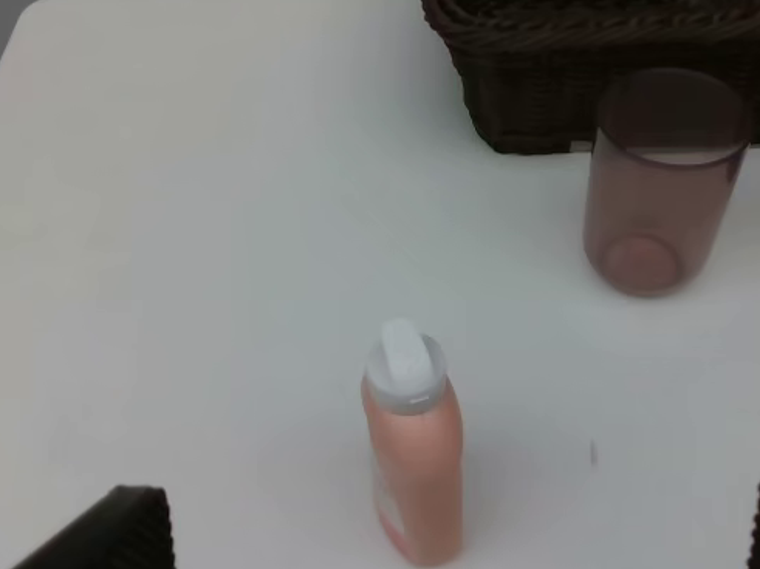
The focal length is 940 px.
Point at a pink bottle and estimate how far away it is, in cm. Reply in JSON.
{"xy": [409, 399], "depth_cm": 31.1}
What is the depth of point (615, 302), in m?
0.47
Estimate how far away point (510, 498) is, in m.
0.40
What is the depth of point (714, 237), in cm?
45.3
